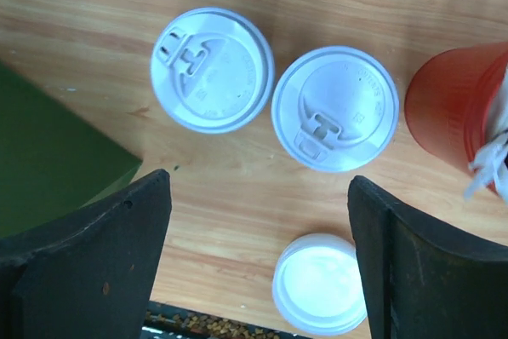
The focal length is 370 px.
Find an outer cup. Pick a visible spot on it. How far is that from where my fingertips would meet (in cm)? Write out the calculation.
Where the fingertips would meet: at (258, 179), depth ~ 14.9 cm
Outer cup: at (212, 60), depth ~ 25.4 cm
Forward = object depth - fingertip depth = 25.4 - 14.9 = 10.5 cm
Right of the fingertips ~ -3.6 cm
Down from the fingertips ~ -7.0 cm
Distance = sqrt(forward**2 + right**2 + down**2) = sqrt(10.5**2 + (-3.6)**2 + (-7.0)**2) = 13.1 cm
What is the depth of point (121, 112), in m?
0.369
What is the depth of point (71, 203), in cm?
25.9
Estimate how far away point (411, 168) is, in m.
0.357
